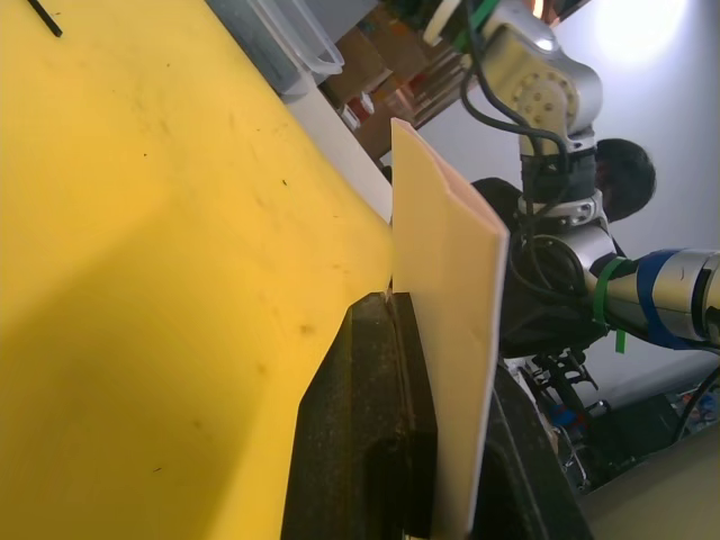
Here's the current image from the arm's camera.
Based on this photo, what's the distance between the spot at (680, 267) and the spot at (71, 32)? Report lengths in centimetres. Reply in plain English.
Somewhere around 39.6cm.
Based on this photo, what's the distance between the spot at (577, 251) and the spot at (191, 224)? Report lengths in centimetres. Reply in plain English.
Somewhere around 31.7cm.
Based on this photo, what's the distance between the spot at (167, 87) and the spot at (307, 239)? Report lengths in centimetres. Reply in plain English.
Somewhere around 11.5cm.
As seen in the photo, which lies farther from the camera: the spot at (307, 239) or the spot at (577, 251)? Reply in plain English.
That's the spot at (577, 251).
Give me the depth of the spot at (191, 224). Report lengths in centimetres. Reply in plain English.
Somewhere near 19.5cm.
Which is the more faraway one, the spot at (167, 87) or the spot at (680, 267)? Reply in plain English.
The farther one is the spot at (680, 267).
Give me the range from the camera to the spot at (71, 32). Report lengths in centimetres. Reply in plain English.
Depth: 19.9cm.
